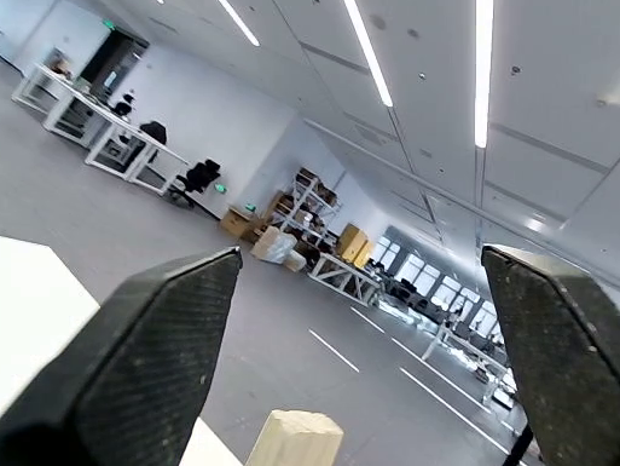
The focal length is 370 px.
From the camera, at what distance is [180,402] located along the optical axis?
0.246ft

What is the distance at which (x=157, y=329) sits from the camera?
6.8 cm

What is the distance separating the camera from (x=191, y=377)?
80 millimetres

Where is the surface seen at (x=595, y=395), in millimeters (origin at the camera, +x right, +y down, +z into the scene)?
(44, 25, 53)

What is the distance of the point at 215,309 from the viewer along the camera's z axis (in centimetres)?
9.2

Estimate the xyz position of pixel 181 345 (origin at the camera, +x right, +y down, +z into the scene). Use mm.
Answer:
(-25, 22, 76)

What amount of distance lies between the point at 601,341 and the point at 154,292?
75 mm

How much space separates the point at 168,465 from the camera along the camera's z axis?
71 mm

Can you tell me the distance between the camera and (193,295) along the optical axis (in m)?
0.080

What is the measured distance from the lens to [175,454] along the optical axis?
0.239 feet

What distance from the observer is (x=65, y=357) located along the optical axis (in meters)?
0.057

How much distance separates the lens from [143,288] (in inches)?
2.75

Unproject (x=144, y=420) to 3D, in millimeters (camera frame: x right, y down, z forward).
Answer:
(-27, 31, 64)

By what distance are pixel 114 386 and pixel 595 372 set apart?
0.073m

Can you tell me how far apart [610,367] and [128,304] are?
7.7 cm

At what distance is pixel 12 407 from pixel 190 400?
3.4 centimetres
